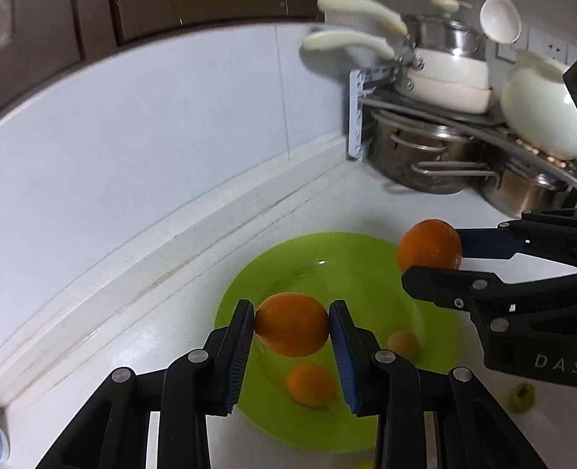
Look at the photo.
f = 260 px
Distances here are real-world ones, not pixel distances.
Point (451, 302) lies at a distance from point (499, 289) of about 1.1 in.
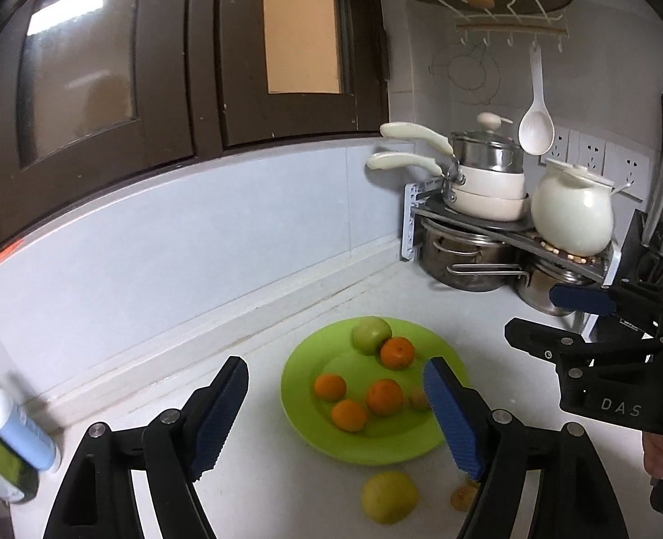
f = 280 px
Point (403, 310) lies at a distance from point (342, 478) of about 11.3 in.
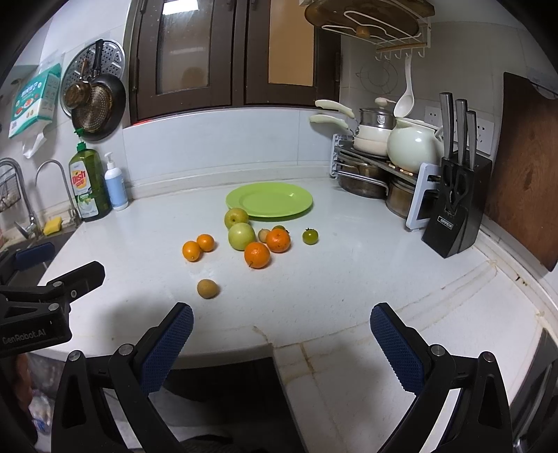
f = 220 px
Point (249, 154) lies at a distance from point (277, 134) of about 4.4 in.
